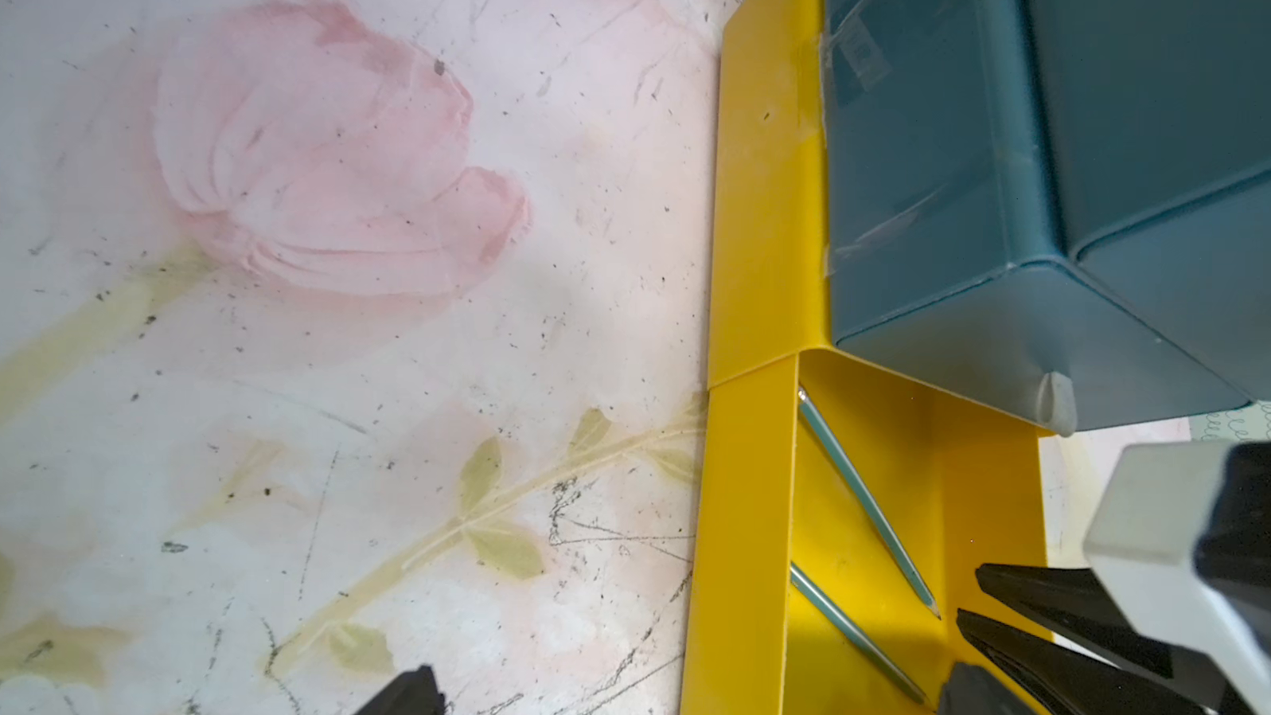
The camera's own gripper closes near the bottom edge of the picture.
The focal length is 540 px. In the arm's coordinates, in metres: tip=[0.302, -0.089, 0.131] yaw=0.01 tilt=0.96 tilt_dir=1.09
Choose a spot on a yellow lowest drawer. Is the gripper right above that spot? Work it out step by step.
Yellow lowest drawer: pixel (753, 677)
Spot straight below the gripper: (507, 651)
Gap right in the image ~ 0.070 m
Gap up in the image ~ -0.009 m
Image right, in the arm's axes = (cos(yaw), sin(yaw)) = (cos(0.01), sin(0.01)) = (1.000, 0.010)
Image up, in the arm's axes = (-sin(yaw), cos(yaw)) = (-0.010, 1.000)
Move = gap right * image right + gap up * image up = 0.070 * (1.000, 0.010) + (-0.009) * (-0.010, 1.000) = (0.070, -0.008) m
Target = tip + move = (0.302, -0.089) + (0.070, -0.008) = (0.372, -0.097) m
Distance to move = sqrt(0.070**2 + (-0.008)**2) = 0.070 m
Lined up (within 0.02 m)? 0.070 >= 0.02, so no
